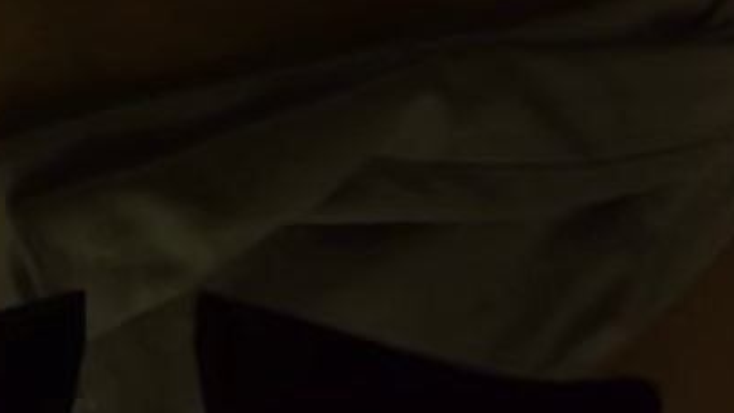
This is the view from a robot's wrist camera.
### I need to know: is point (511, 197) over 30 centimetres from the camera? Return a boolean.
False

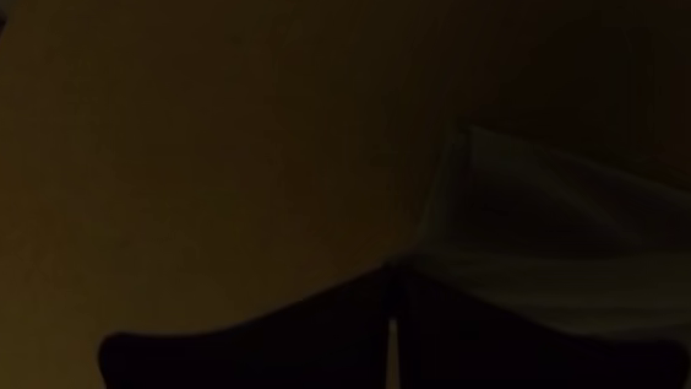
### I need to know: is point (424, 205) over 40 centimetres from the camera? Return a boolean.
False

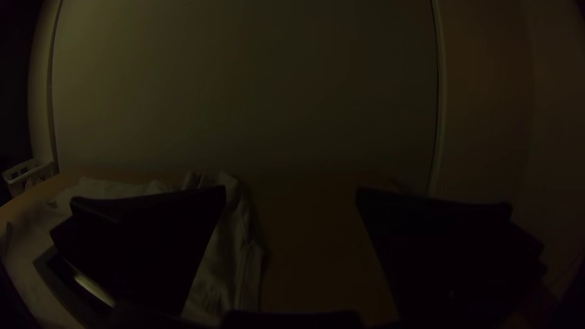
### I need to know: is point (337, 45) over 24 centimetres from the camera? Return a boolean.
True

